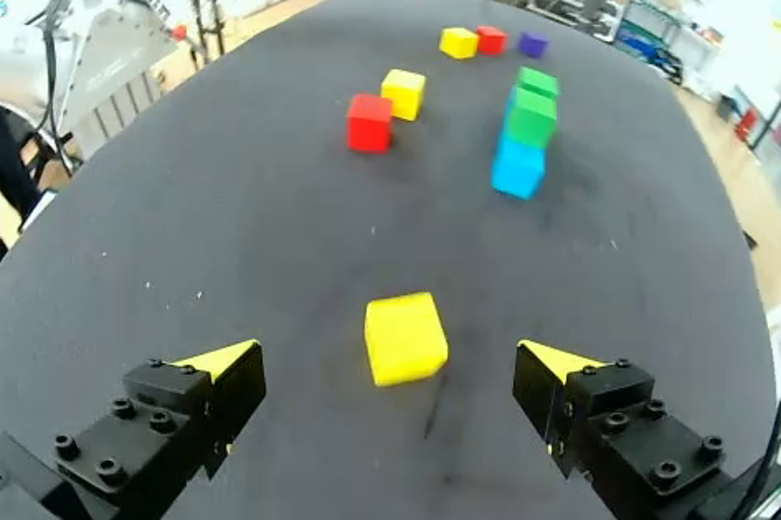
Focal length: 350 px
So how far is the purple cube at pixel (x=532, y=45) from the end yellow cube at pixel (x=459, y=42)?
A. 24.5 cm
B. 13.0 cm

B.

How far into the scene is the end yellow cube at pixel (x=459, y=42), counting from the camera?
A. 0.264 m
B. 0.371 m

B.

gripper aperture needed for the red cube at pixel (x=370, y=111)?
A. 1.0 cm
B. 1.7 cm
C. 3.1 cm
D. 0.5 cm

C.

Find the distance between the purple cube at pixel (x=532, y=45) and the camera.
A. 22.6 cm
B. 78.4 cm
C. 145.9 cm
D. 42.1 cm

D.

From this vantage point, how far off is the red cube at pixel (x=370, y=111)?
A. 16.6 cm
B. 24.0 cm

B.

